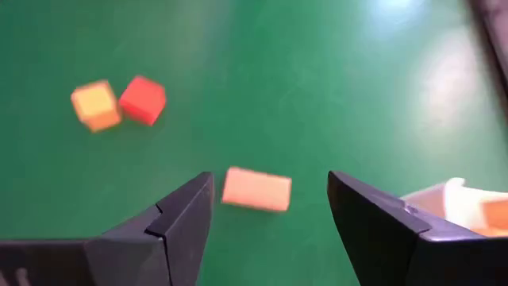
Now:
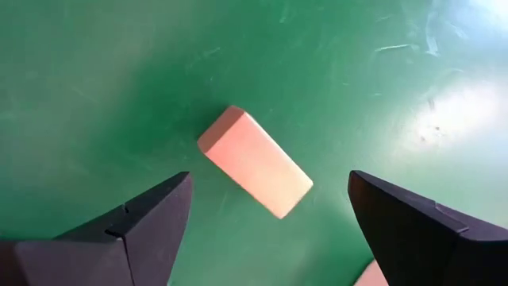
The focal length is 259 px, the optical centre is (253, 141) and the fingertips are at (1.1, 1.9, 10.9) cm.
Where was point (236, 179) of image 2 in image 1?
[243, 203]
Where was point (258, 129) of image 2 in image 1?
[242, 171]
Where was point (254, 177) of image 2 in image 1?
[253, 196]
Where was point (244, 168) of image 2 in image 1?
[245, 194]
